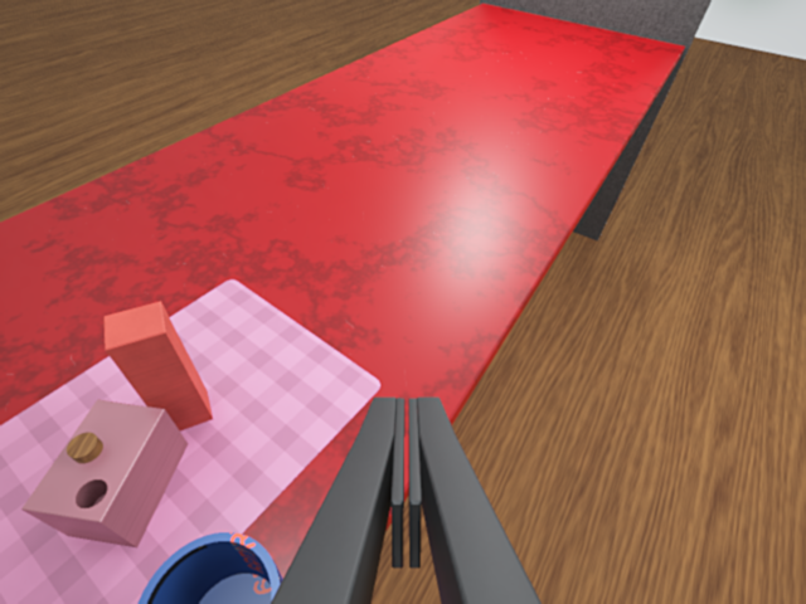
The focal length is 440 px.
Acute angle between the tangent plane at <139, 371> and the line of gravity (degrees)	0
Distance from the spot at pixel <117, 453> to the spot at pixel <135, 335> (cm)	8.2
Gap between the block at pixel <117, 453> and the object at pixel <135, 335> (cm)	0.4
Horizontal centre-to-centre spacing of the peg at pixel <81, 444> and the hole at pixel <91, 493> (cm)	3.1
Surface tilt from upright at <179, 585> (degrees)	2
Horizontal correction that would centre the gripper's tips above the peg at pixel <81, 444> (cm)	21.5
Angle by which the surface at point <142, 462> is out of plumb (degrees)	1
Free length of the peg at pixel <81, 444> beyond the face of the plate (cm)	0.9
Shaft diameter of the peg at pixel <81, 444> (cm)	1.8
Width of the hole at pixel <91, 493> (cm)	1.8
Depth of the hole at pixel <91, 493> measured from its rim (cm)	2.2
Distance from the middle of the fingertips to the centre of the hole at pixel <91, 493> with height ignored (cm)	19.3
